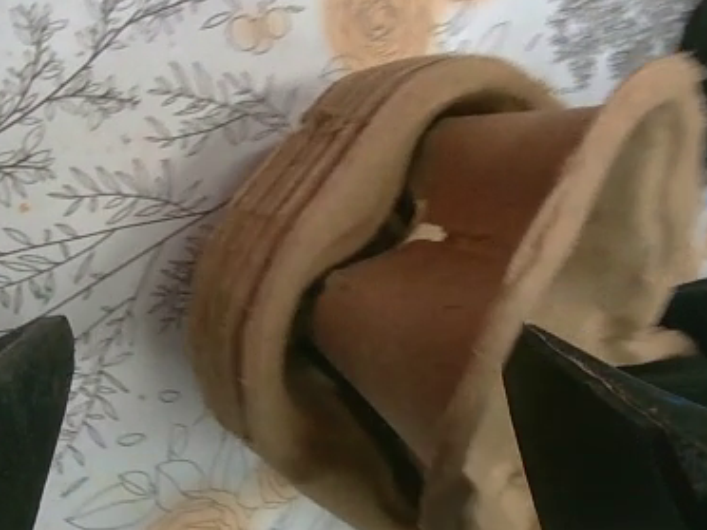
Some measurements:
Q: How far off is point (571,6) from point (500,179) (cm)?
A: 14.9
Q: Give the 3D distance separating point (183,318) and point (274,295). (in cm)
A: 5.3
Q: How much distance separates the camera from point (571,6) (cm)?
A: 27.5
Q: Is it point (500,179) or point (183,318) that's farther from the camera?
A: point (183,318)
